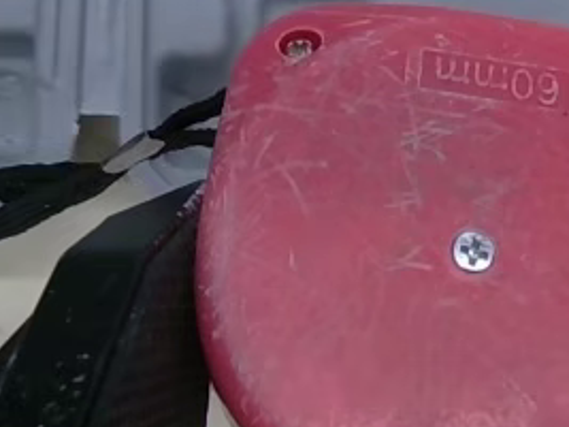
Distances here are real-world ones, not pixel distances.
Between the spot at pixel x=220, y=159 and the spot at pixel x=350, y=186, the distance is 0.6 inches.
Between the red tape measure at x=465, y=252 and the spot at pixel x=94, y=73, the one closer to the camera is the red tape measure at x=465, y=252.
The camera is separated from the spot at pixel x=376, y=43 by 3.6 inches.
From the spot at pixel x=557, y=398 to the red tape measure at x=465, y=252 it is 0.7 inches.
